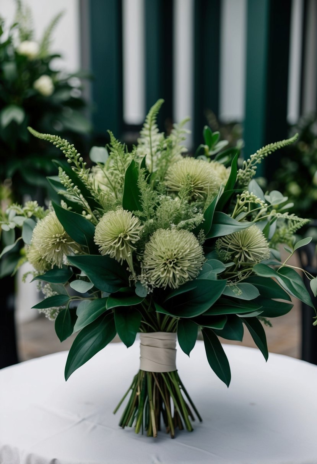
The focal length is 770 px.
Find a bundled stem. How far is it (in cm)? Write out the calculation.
Pixel: (158, 404)
Opposite edges: (120, 401), (196, 408)
Apparent size = √((196 - 120)² + (408 - 401)²) = 76 px
Physical size ≈ 10.7 cm
Distance from the camera = focal length · physical size / apparent size = 770 · 10.7 / 76 = 108.4 cm
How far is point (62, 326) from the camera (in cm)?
105.1
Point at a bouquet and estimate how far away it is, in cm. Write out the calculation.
Pixel: (160, 260)
Opposite edges: (111, 134), (200, 418)
Apparent size = √((200 - 111)² + (418 - 134)²) = 298 px
Physical size ≈ 39.2 cm
Distance from the camera = focal length · physical size / apparent size = 770 · 39.2 / 298 = 101.3 cm
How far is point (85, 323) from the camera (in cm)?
95.5
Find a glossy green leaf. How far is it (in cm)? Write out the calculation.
Pixel: (90, 342)
Opposite edges: (64, 374), (113, 314)
Apparent size = √((113 - 64)² + (374 - 314)²) = 77 px
Physical size ≈ 9.7 cm
Distance from the camera = focal length · physical size / apparent size = 770 · 9.7 / 77 = 97.0 cm
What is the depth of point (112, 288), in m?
0.98
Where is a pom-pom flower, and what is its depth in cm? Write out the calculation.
Pixel: (118, 234)
Opposite edges: (117, 209), (118, 261)
Apparent size = √((118 - 117)² + (261 - 209)²) = 52 px
Physical size ≈ 6.5 cm
Distance from the camera = focal length · physical size / apparent size = 770 · 6.5 / 52 = 96.2 cm
